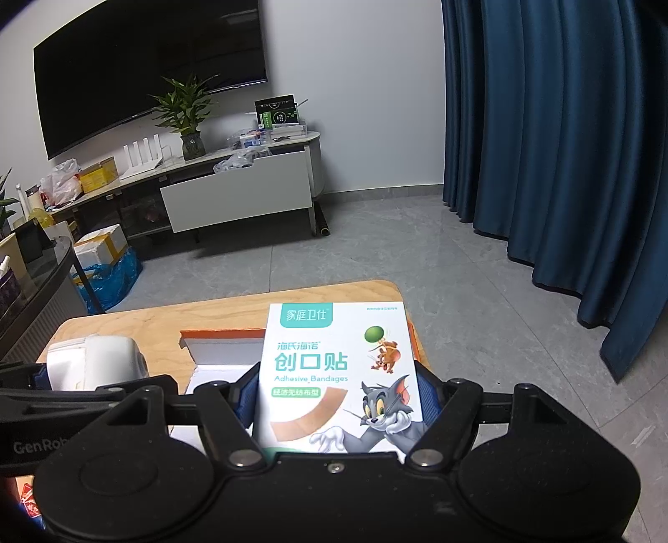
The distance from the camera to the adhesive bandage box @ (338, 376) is 4.6 inches.
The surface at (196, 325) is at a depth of 14.4 inches.
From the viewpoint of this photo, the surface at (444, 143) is 58.9 inches away.
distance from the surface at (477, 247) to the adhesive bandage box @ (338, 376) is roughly 50.2 inches
